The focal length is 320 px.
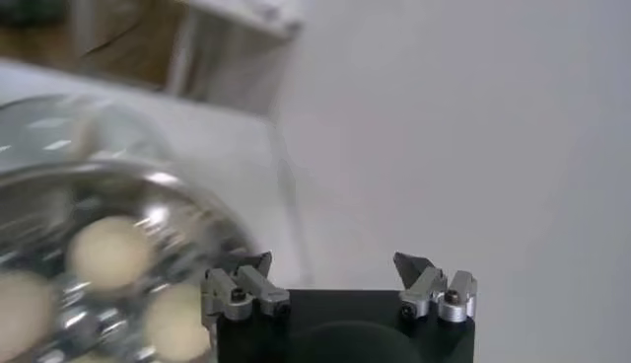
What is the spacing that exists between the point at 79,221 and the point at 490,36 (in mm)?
502

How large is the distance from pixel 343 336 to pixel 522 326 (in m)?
0.251

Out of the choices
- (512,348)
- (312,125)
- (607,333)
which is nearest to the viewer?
(607,333)

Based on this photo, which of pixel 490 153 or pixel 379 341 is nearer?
pixel 379 341

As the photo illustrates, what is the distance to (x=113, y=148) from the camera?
0.595 m

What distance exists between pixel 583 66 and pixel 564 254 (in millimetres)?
164

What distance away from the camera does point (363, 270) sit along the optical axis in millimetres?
490

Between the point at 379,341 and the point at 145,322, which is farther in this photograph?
the point at 145,322

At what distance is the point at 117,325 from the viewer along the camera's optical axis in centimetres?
32.1

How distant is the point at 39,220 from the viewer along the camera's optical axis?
1.108 feet

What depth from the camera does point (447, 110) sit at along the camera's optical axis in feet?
1.302

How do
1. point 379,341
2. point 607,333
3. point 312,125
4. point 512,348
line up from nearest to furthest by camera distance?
point 379,341 < point 607,333 < point 512,348 < point 312,125

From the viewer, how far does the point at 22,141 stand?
0.526 meters

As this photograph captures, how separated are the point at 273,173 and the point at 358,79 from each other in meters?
0.305

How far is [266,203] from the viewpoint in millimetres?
692

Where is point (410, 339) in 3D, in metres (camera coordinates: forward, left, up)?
(0.130, -0.037, -0.063)

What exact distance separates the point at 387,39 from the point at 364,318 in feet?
1.562

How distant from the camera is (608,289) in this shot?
0.809 feet

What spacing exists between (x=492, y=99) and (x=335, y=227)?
1.044ft

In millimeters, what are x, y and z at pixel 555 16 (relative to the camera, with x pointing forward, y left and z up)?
(305, -225, 158)

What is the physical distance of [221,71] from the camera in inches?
51.30

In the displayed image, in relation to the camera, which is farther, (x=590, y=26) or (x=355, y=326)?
(x=590, y=26)

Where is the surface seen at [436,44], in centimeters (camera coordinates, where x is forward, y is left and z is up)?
(42.6, -15.5, 18.3)
